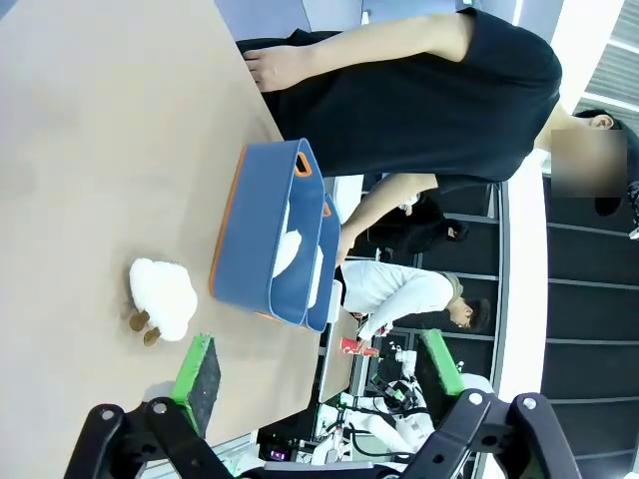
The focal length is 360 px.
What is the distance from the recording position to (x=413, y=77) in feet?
2.053

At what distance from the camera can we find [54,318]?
0.792ft

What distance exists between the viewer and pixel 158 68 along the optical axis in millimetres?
331

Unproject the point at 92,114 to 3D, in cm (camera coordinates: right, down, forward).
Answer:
(-19.9, -11.5, 26.0)

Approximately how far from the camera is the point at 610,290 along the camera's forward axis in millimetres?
3472

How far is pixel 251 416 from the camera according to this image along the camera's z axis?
667 mm

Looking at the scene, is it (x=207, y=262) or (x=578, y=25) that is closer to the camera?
(x=207, y=262)

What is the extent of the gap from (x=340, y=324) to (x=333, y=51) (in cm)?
181.2

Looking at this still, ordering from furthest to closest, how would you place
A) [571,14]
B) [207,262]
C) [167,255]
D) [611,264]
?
[611,264] > [571,14] > [207,262] > [167,255]

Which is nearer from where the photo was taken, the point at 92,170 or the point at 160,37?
the point at 92,170

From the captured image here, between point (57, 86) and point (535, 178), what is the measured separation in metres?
4.831

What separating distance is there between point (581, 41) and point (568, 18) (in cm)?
21.8

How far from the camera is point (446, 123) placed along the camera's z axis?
0.662 meters

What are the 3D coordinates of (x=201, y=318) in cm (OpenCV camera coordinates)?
(-16.4, 10.3, 47.8)

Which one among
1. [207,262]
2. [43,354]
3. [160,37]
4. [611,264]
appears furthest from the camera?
[611,264]

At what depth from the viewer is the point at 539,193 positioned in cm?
392.7

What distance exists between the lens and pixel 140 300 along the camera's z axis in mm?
322

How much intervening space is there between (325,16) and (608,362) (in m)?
4.932

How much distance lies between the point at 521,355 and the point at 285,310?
4.052 m

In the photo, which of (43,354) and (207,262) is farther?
(207,262)

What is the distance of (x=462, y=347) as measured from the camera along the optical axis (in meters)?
3.987

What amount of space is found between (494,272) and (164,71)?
14.458 ft

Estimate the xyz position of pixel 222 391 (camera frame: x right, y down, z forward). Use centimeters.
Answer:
(-15.9, 24.1, 54.6)
